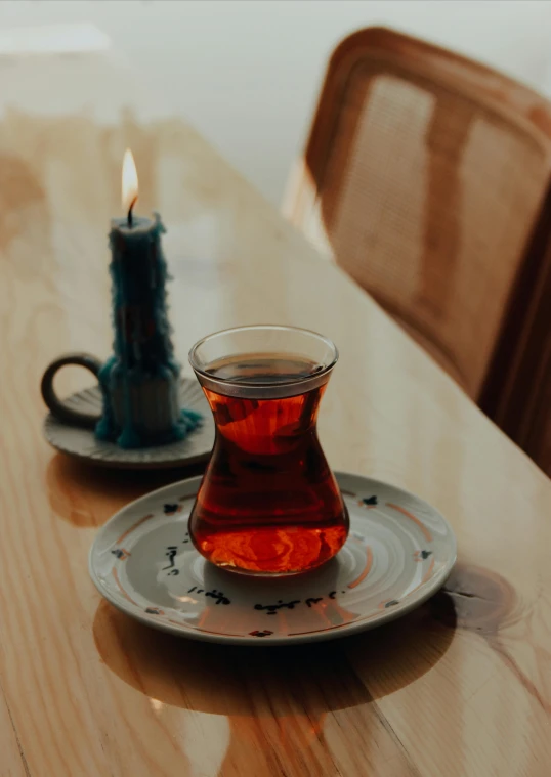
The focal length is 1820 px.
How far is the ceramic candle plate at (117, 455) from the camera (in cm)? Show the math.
Endpoints: (43, 435), (212, 419)
Physical size ≈ 7.6 cm
Apparent size = sqrt((212 - 43)^2 + (435 - 419)^2) = 170 px
Depth = focal length * physical size / apparent size = 1820 * 7.6 / 170 = 81.4 cm
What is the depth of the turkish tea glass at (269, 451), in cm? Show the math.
Endpoints: (269, 326), (269, 576)
Physical size ≈ 9.6 cm
Apparent size = 576 - 326 = 250 px
Depth = focal length * physical size / apparent size = 1820 * 9.6 / 250 = 69.9 cm
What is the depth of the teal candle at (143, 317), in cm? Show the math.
Endpoints: (130, 152), (112, 444)
Physical size ≈ 13.1 cm
Apparent size = sqrt((130 - 112)^2 + (444 - 152)^2) = 293 px
Depth = focal length * physical size / apparent size = 1820 * 13.1 / 293 = 81.4 cm
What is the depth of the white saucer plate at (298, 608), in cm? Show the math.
Endpoints: (88, 565), (457, 553)
Physical size ≈ 14.2 cm
Apparent size = sqrt((457 - 88)^2 + (565 - 553)^2) = 369 px
Depth = focal length * physical size / apparent size = 1820 * 14.2 / 369 = 70.0 cm
